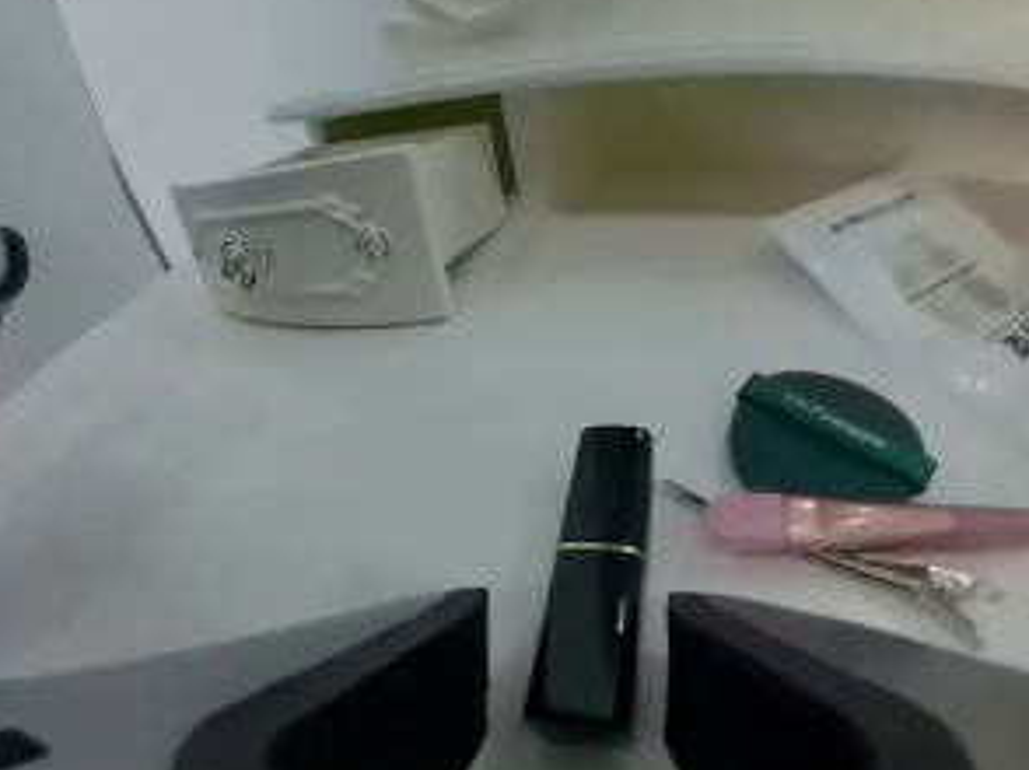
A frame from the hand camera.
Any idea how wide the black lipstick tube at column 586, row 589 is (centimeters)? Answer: Edge to edge, the black lipstick tube at column 586, row 589 spans 2 centimeters.
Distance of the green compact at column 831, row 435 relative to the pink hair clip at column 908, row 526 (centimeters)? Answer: Straight-line distance, the pink hair clip at column 908, row 526 to the green compact at column 831, row 435: 3 centimeters.
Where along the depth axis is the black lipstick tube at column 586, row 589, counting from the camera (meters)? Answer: The black lipstick tube at column 586, row 589 appears at a camera distance of 0.11 meters.
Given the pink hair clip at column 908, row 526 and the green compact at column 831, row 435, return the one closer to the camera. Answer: Between the green compact at column 831, row 435 and the pink hair clip at column 908, row 526, the nearer to the camera turns out to be the pink hair clip.
